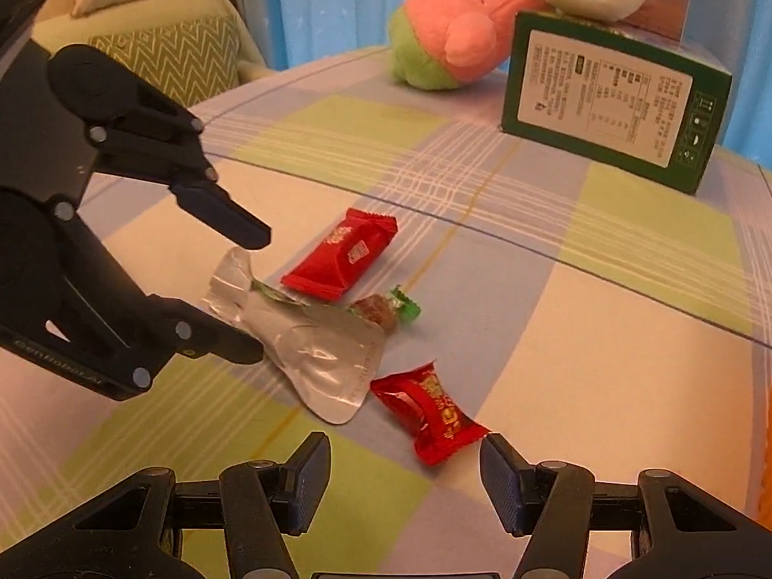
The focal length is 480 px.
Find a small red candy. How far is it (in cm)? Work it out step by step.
Position in the image: (432, 408)
Endpoints: (402, 373), (458, 451)
Size in the image = √((458 - 402)² + (451 - 373)²) = 96 px
Actual size ≈ 4.2 cm
Distance from the camera = focal length · actual size / size in the image = 480 · 4.2 / 96 = 21.0 cm
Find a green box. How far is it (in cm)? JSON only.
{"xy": [617, 97], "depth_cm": 36.3}
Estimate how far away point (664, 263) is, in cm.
30.8
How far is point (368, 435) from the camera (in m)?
0.210
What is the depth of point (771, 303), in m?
0.283
